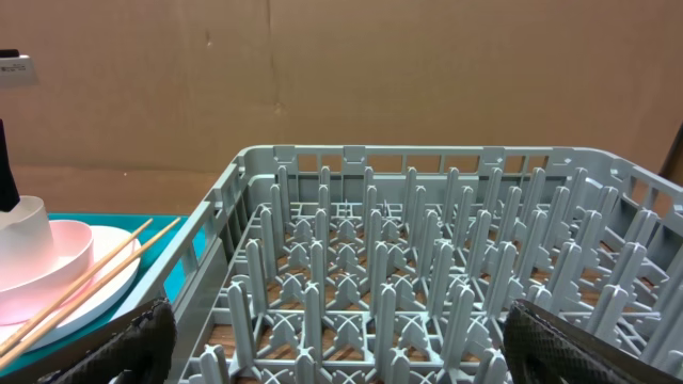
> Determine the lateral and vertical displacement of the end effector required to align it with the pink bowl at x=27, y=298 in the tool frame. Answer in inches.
10.4 in left and 5.2 in down
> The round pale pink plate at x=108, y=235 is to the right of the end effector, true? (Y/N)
N
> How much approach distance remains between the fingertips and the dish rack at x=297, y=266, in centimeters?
23.6 cm
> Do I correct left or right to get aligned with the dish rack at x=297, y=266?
Left
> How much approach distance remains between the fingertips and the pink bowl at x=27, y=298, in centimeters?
15.2 cm
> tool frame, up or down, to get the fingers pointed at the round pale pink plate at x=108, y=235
Down
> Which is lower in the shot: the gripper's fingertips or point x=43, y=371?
Point x=43, y=371
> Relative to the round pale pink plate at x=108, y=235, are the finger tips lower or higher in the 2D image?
Lower
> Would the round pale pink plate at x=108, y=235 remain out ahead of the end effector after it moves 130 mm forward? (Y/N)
Y
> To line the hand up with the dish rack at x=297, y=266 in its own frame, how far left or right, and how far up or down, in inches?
1.8 in left and 6.3 in down
